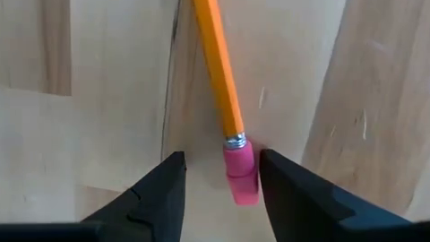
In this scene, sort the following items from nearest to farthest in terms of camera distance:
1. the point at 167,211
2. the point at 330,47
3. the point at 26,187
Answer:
the point at 167,211, the point at 330,47, the point at 26,187

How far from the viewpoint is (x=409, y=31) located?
0.087 metres

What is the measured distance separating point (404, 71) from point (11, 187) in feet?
0.485

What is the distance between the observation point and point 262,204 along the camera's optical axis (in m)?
0.115

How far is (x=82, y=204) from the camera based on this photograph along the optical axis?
4.58 inches

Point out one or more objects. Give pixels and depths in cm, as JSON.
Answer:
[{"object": "orange pencil", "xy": [213, 67], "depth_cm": 9.0}]

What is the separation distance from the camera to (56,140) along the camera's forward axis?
0.342 ft

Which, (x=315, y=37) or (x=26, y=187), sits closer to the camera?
(x=315, y=37)

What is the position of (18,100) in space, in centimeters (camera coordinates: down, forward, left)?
(-0.7, 9.8, 6.9)

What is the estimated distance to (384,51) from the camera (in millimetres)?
89

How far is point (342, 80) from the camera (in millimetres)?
93

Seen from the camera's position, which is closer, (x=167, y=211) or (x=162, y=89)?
(x=167, y=211)

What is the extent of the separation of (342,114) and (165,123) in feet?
0.194

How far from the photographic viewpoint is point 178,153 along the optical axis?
3.88 inches

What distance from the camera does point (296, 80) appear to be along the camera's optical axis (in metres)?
0.093

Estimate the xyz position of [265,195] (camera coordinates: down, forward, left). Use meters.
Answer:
(0.026, 0.103, -0.017)

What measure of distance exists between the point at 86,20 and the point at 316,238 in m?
0.089

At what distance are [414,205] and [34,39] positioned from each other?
0.475 feet
